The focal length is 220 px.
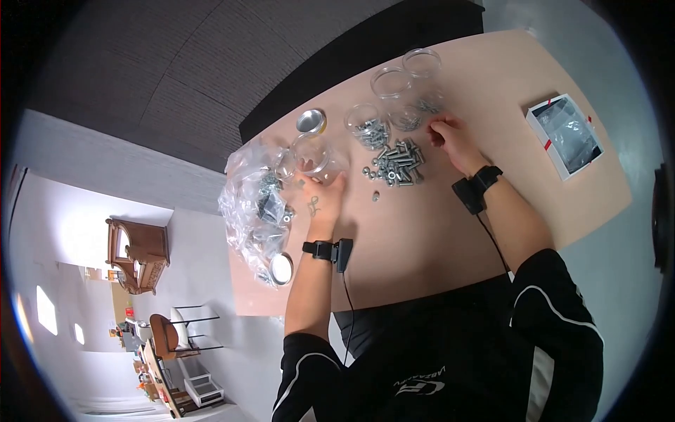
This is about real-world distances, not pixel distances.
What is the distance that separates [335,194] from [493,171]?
0.317m

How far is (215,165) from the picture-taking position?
4.939 ft

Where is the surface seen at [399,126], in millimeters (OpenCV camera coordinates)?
(147, -223, 479)

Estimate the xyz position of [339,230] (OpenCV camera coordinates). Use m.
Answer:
(0.000, 0.029, 0.513)

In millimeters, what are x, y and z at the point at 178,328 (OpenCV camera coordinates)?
(-1752, 1200, 1647)

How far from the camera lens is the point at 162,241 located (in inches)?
123.99

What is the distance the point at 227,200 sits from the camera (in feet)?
2.264

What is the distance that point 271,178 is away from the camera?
2.091 feet

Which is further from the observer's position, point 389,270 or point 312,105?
point 312,105

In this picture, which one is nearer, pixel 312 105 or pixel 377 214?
pixel 377 214

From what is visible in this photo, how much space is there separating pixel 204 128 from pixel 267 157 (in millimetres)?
1015

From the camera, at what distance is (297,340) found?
362mm

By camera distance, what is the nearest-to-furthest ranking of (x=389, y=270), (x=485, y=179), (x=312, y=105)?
(x=485, y=179), (x=389, y=270), (x=312, y=105)

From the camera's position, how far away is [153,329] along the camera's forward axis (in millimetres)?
1326

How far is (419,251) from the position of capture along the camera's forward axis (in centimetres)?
41.5

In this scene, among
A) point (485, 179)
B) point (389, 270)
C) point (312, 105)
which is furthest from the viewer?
point (312, 105)

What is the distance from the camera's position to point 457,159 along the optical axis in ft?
1.165

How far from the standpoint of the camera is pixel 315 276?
1.334 feet

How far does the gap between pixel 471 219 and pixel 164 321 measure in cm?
246.3

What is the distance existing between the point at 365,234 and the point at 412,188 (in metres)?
0.146

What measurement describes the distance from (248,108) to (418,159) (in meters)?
1.395

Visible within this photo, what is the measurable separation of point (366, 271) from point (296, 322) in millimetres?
185
